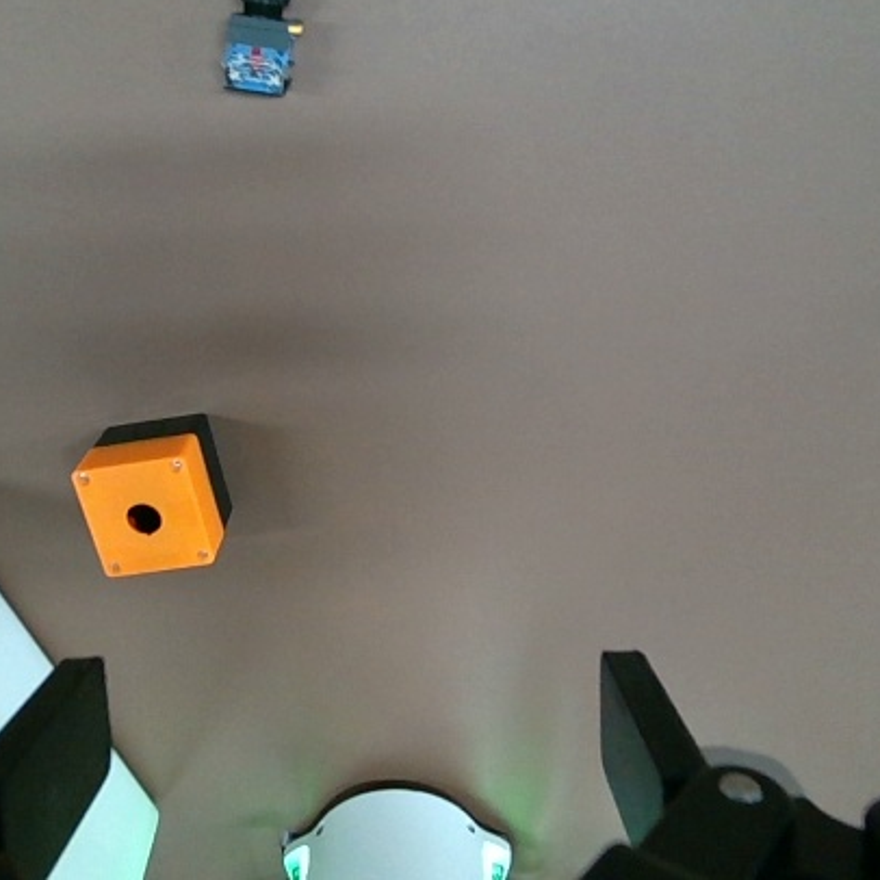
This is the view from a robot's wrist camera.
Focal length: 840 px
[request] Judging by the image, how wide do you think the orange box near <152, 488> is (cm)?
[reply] Somewhere near 9.1cm.
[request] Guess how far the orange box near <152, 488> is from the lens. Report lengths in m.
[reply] 0.509m or so.
